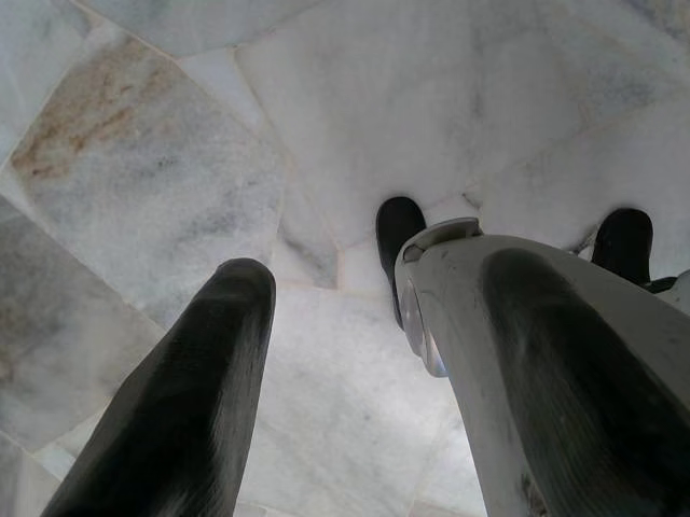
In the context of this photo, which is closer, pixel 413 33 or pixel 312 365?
pixel 413 33

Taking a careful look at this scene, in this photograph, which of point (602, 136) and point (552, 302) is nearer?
point (552, 302)

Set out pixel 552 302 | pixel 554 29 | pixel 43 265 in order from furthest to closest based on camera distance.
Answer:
pixel 43 265 → pixel 554 29 → pixel 552 302

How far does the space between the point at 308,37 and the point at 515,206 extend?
357 mm

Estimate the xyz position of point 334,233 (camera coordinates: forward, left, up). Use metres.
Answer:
(0.619, 0.018, 0.033)

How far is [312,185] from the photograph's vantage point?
0.610 m

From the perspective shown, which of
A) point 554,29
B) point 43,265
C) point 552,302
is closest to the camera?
point 552,302

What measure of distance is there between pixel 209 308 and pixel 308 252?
55.1cm

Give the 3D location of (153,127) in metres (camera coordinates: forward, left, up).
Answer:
(0.607, 0.267, 0.178)

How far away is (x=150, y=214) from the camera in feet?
2.056

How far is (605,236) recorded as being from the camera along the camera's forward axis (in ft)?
1.949

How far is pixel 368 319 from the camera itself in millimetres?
632

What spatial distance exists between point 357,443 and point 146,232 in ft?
1.437

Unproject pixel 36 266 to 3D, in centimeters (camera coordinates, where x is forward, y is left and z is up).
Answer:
(64.6, 45.7, -1.4)

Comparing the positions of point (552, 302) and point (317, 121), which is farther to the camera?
point (317, 121)

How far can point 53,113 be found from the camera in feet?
2.004

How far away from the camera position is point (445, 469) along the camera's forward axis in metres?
0.660

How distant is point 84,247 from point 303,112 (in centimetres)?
37.2

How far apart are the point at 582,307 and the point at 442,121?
0.557 meters

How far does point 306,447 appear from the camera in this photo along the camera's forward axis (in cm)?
66.6

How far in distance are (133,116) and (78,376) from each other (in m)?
0.397

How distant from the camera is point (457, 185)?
60.2cm

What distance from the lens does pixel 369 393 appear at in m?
0.648
